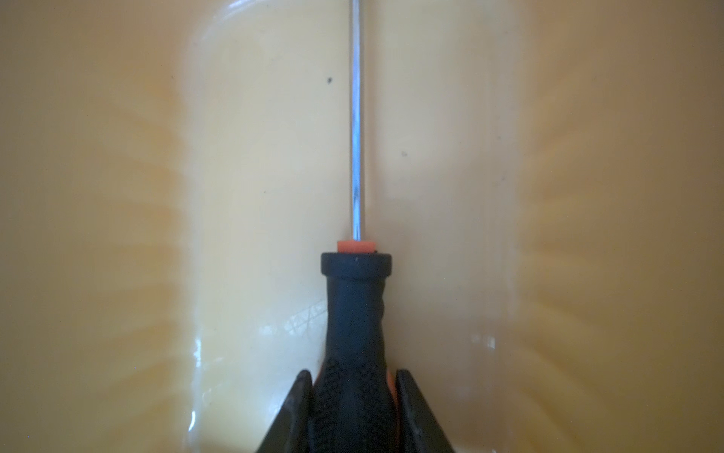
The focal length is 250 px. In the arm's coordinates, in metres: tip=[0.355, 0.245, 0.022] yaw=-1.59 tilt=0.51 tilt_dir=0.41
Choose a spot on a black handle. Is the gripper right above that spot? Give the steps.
Black handle: at (353, 417)
Where the gripper would land: (353, 381)
Gap right in the picture ≈ 0.004 m
Gap up in the picture ≈ 0.000 m
Picture right, in the arm's axes = (cos(yaw), sin(yaw)) = (cos(-1.59), sin(-1.59)) = (-0.019, -1.000)
Picture up, in the arm's axes = (-sin(yaw), cos(yaw)) = (1.000, -0.019)
Move = gap right × picture right + gap up × picture up = 0.004 × (-0.019, -1.000) + 0.000 × (1.000, -0.019) = (0.000, -0.004) m
Target = tip + move = (0.355, 0.245) + (0.000, -0.004) = (0.355, 0.241) m
Length of the move = √(0.000² + (-0.004)²) = 0.004 m
Lined up (within 0.02 m)? 0.004 < 0.02, so yes
